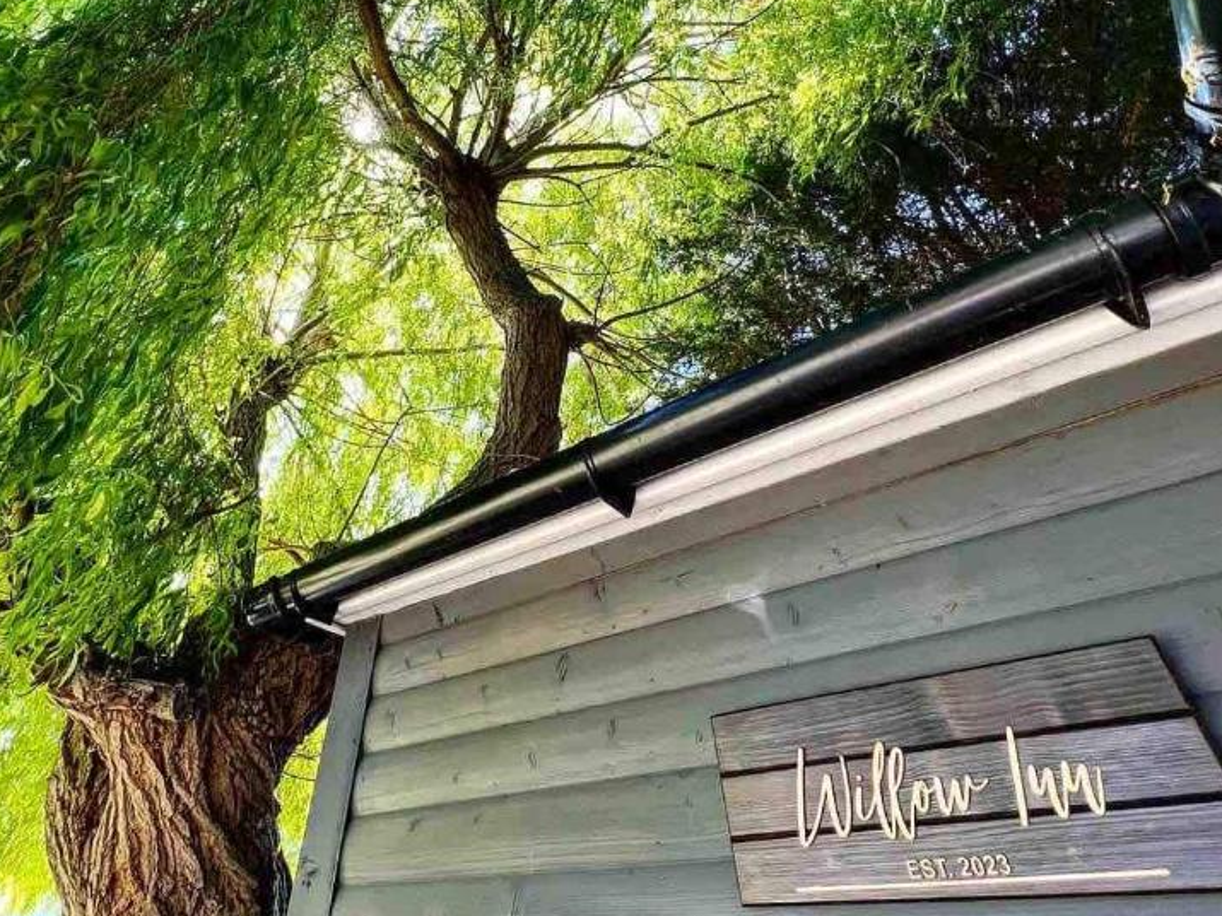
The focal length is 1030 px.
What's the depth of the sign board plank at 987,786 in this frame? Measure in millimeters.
1115 mm
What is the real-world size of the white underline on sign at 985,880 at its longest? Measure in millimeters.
376 mm
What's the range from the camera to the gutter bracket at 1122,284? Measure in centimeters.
105.6 cm
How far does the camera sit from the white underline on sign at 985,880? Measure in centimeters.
108.7 cm
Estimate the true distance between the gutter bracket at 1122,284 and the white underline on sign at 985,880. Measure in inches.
25.1 in
